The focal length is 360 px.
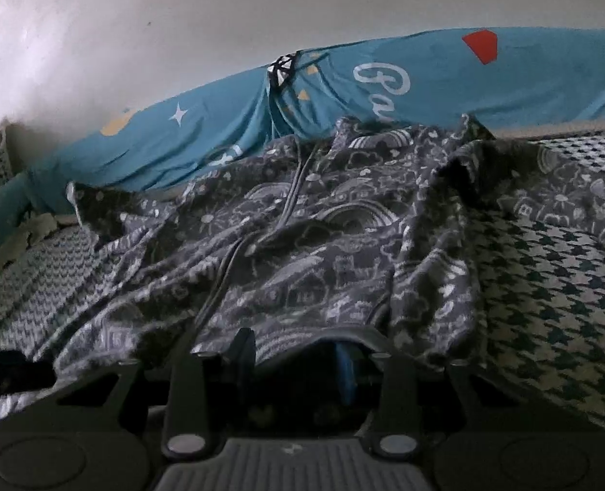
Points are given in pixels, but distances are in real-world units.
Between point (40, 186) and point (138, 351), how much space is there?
763 millimetres

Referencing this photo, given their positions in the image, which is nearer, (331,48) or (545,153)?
(545,153)

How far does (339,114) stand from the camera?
0.522 meters

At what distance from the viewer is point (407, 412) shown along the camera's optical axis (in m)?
0.064

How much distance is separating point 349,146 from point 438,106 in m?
0.165

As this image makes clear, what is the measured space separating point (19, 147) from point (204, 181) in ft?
2.640

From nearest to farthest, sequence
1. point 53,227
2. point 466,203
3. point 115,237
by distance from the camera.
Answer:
1. point 466,203
2. point 115,237
3. point 53,227

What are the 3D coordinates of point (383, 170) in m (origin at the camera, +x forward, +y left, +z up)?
(0.423, -0.099, 0.091)

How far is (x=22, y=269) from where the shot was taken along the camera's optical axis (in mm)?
533

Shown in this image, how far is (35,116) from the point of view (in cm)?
72.7

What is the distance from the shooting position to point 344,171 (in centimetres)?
43.7

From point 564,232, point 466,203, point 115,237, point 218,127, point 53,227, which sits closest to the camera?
point 564,232

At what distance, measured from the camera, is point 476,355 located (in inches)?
6.71

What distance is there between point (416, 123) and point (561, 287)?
1.182ft

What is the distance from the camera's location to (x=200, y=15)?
1.858 feet

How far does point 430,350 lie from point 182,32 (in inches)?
27.49

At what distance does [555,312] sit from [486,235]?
0.340ft

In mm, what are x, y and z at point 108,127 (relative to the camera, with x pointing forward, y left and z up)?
(664, 418, 258)

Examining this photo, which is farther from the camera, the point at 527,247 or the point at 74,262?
the point at 74,262

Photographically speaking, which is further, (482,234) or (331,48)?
(331,48)

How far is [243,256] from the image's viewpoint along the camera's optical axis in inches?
11.75

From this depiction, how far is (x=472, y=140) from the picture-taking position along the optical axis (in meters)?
0.349

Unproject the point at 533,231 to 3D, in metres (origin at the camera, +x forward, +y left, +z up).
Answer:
(0.261, -0.198, 0.013)
